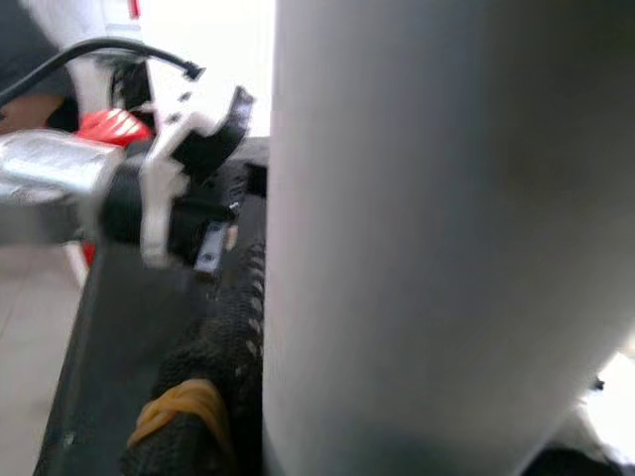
What depth would a depth sensor at the camera report for pixel (290, 239)?
Options: 0.8 centimetres | 1.5 centimetres | 3.0 centimetres | 5.9 centimetres

5.9 centimetres

How far off is the leg near (447, 239) from whoever took this picture?
Options: 8.7 centimetres | 4.9 centimetres

4.9 centimetres

Could you check if pixel (252, 292) is closer to the camera than 20 centimetres?
Options: No | Yes

Yes

Out of pixel (166, 134) and pixel (438, 277), which is closer in?
Options: pixel (438, 277) | pixel (166, 134)

pixel (438, 277)

Is pixel (181, 376) more distant from the camera than 3.1 centimetres?
Options: No | Yes

Yes

Say which is nearer to the lens: pixel (379, 399) or pixel (61, 421).
Options: pixel (61, 421) | pixel (379, 399)

pixel (379, 399)

I need the actual distance from pixel (252, 292) to the leg near (447, 239), not the on-screen one.
Options: 4.4 centimetres | 7.3 centimetres

4.4 centimetres

